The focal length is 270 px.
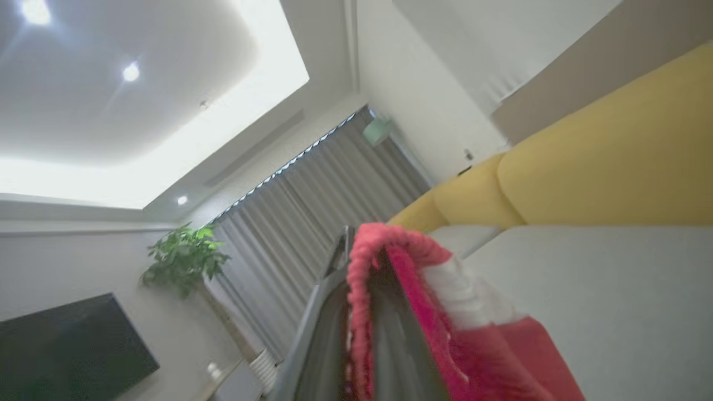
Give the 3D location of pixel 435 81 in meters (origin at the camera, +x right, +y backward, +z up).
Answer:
(0.543, -1.849, 0.900)

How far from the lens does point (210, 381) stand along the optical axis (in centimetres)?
236.6

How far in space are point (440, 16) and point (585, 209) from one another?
1.43 metres

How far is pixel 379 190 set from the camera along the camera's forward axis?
11.689 ft

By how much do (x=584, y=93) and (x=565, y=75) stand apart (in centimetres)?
10.6

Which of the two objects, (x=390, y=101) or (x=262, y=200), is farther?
(x=262, y=200)

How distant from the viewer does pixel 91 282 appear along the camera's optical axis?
2077 mm

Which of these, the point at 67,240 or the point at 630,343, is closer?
the point at 630,343

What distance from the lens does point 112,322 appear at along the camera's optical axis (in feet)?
6.34

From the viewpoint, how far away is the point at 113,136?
6.498 ft

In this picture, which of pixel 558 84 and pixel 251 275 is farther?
pixel 251 275

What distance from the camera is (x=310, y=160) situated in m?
3.62

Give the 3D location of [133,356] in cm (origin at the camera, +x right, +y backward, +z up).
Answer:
(-162.3, -190.8, -104.8)

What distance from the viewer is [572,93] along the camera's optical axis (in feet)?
3.56

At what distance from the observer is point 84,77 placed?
1.52 meters

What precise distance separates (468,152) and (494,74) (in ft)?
1.99

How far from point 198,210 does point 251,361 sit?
204.6 centimetres
